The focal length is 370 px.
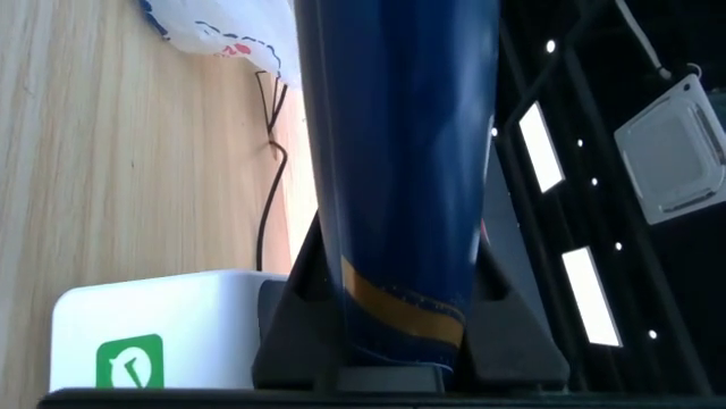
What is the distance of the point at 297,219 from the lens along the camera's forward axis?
1.510ft

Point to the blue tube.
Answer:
(396, 148)
